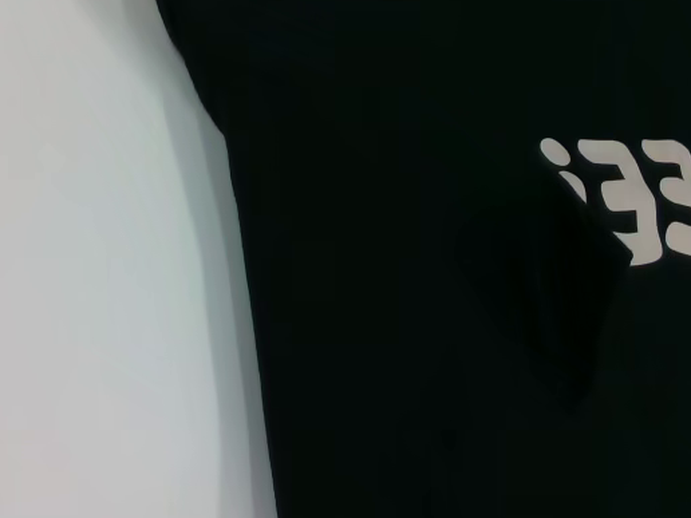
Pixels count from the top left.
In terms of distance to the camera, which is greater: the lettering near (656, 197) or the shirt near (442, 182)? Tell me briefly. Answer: Probably the lettering.
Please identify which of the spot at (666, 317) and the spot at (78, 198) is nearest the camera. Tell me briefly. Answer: That would be the spot at (78, 198).
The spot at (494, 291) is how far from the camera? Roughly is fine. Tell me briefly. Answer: 28 cm or so.
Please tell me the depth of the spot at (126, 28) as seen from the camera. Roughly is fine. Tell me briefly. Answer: Estimated at 24 cm.
